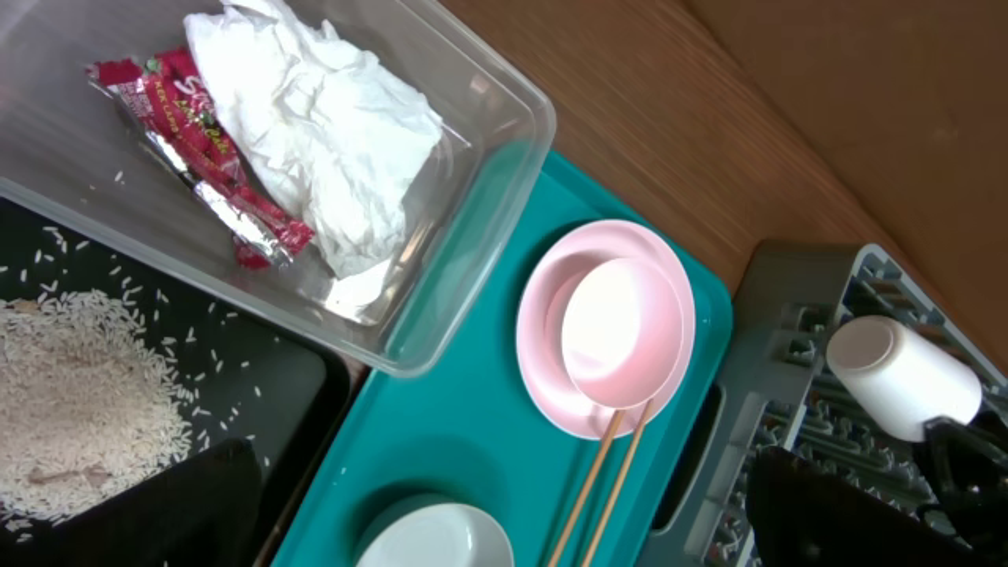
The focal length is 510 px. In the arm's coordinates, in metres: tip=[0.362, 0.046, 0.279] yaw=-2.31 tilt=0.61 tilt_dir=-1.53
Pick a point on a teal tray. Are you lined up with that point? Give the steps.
Teal tray: at (446, 432)
Where the gripper would land if it went straight down: (336, 333)
Offset right in the picture ~ 0.094 m
Offset up in the picture ~ -0.093 m
Picture right, in the arm's axes = (cos(yaw), sin(yaw)) = (cos(-2.31), sin(-2.31)) = (-0.674, -0.739)
Picture up, in the arm's axes = (-sin(yaw), cos(yaw)) = (0.739, -0.674)
Move = offset right * picture right + offset up * picture up = 0.094 * (-0.674, -0.739) + (-0.093) * (0.739, -0.674) = (-0.132, -0.007) m
Target = tip + move = (0.362, 0.046) + (-0.132, -0.007) = (0.230, 0.039) m
Length of the move = sqrt((-0.132)**2 + (-0.007)**2) = 0.132 m
Lined up (within 0.02 m)? 0.132 >= 0.02, so no
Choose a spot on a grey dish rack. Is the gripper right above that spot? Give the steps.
Grey dish rack: at (781, 403)
Where the gripper would land if it went straight down: (336, 333)
Offset right in the picture ~ 0.372 m
Offset up in the picture ~ -0.082 m
Picture right, in the arm's axes = (cos(yaw), sin(yaw)) = (cos(-2.31), sin(-2.31)) = (-0.674, -0.739)
Picture up, in the arm's axes = (-sin(yaw), cos(yaw)) = (0.739, -0.674)
Move = offset right * picture right + offset up * picture up = 0.372 * (-0.674, -0.739) + (-0.082) * (0.739, -0.674) = (-0.311, -0.220) m
Target = tip + move = (0.362, 0.046) + (-0.311, -0.220) = (0.051, -0.174) m
Length of the move = sqrt((-0.311)**2 + (-0.220)**2) = 0.381 m
Lined up (within 0.02 m)? 0.381 >= 0.02, so no
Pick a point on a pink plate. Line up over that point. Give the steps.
Pink plate: at (607, 241)
Where the gripper would land if it went straight down: (336, 333)
Offset right in the picture ~ 0.231 m
Offset up in the picture ~ 0.057 m
Picture right, in the arm's axes = (cos(yaw), sin(yaw)) = (cos(-2.31), sin(-2.31)) = (-0.674, -0.739)
Picture up, in the arm's axes = (-sin(yaw), cos(yaw)) = (0.739, -0.674)
Move = offset right * picture right + offset up * picture up = 0.231 * (-0.674, -0.739) + 0.057 * (0.739, -0.674) = (-0.114, -0.209) m
Target = tip + move = (0.362, 0.046) + (-0.114, -0.209) = (0.248, -0.163) m
Length of the move = sqrt((-0.114)**2 + (-0.209)**2) = 0.238 m
Lined up already (within 0.02 m)? 0.238 >= 0.02, so no
